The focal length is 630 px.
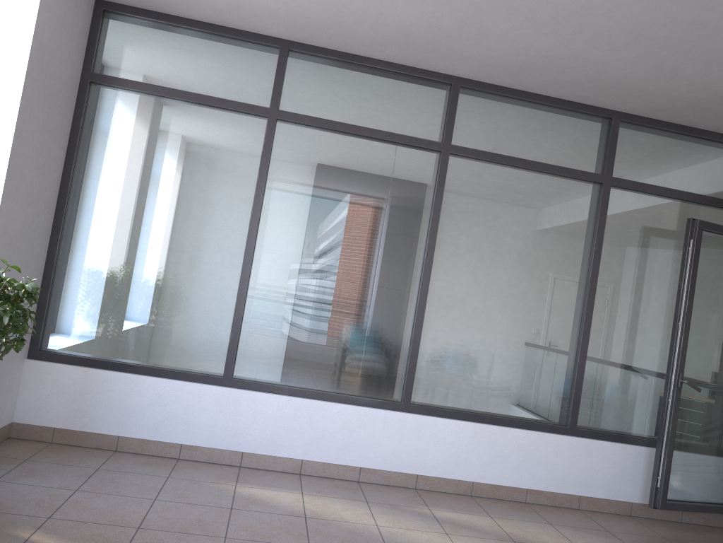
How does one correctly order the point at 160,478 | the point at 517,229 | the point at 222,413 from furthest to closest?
the point at 517,229, the point at 222,413, the point at 160,478

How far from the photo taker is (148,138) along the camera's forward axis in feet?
13.7

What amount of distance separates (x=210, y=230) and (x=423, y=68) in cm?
187

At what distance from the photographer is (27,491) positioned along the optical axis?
3.13m

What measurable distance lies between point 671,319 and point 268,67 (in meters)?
3.45

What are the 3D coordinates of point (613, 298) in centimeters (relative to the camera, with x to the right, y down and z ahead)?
(185, 19, 460)

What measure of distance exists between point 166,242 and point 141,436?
128 centimetres

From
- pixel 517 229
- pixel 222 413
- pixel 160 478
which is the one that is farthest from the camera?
pixel 517 229

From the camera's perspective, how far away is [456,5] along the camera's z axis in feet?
11.4

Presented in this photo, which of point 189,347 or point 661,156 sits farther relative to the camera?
point 661,156

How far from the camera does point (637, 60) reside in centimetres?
377

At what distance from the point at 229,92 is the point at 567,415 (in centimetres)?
330

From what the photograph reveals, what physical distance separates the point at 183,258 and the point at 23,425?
1440mm

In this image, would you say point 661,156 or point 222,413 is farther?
point 661,156

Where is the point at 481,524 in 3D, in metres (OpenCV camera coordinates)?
(0.72, 1.52, 3.77)

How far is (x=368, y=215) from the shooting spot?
14.4 ft

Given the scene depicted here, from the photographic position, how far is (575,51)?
3.79 metres

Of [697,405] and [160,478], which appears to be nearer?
[160,478]

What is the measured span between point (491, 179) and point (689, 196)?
153cm

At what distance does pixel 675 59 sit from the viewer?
12.1 feet

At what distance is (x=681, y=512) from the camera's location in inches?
179

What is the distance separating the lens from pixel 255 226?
424cm

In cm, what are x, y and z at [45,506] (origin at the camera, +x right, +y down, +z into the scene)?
(-150, 111, 297)
